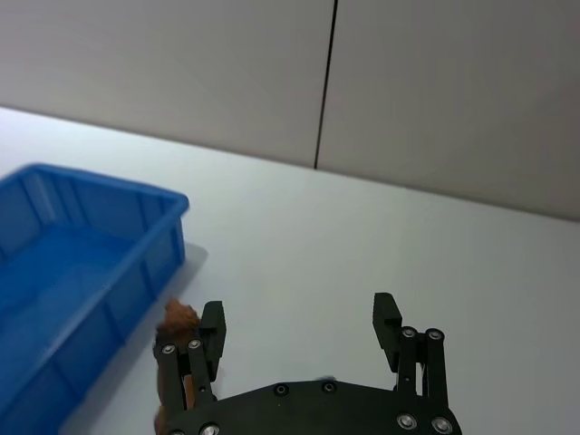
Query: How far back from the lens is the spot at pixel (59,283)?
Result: About 325 millimeters.
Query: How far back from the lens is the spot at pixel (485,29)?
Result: About 375 millimeters.
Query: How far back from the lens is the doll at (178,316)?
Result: About 229 millimeters.
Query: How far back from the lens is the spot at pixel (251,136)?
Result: About 533 millimeters.
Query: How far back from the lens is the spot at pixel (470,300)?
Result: About 343 millimeters.
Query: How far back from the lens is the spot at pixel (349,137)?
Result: About 491 millimeters.
